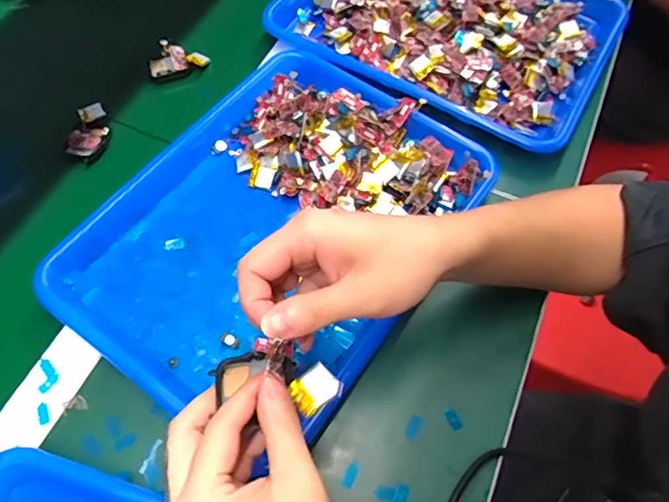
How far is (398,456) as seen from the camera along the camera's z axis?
36.5 cm

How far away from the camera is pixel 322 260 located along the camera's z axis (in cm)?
27.9

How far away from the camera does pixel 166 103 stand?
0.52 metres

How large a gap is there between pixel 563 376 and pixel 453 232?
19.66 inches

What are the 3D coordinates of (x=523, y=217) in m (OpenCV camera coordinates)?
(0.124, -0.022, 0.337)

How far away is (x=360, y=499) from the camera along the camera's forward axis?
1.168ft

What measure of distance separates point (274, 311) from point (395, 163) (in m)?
0.22

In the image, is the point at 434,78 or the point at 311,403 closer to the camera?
the point at 311,403

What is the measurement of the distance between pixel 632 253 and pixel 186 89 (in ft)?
1.42

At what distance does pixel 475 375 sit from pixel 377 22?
1.192 ft

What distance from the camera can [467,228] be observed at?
0.31 metres

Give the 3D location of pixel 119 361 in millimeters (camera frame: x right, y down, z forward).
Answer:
(-153, 79, 365)

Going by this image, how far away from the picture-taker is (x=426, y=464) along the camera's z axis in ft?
1.19

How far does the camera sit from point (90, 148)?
0.48m

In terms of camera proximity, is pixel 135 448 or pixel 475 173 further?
pixel 475 173

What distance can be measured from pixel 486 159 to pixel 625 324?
173 mm

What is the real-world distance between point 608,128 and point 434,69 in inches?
19.84

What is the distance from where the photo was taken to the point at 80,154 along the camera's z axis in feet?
1.57

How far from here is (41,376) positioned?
38.5 cm

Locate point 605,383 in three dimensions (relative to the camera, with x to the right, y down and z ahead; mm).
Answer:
(363, 178, 686)

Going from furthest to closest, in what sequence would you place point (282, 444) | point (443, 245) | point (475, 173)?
point (475, 173) > point (443, 245) > point (282, 444)

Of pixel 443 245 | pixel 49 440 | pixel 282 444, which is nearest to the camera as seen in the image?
pixel 282 444

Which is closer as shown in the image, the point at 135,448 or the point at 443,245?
the point at 443,245
